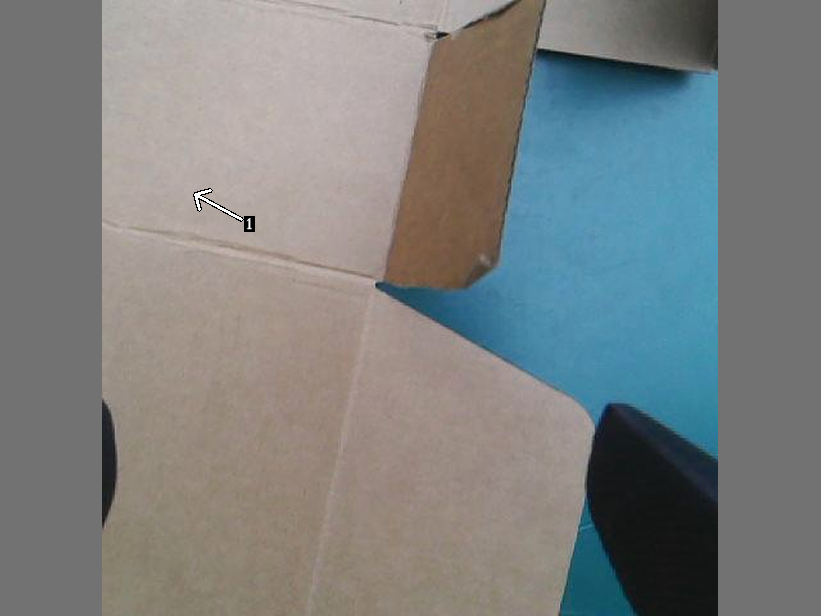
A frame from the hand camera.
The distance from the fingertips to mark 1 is 16.7 cm.
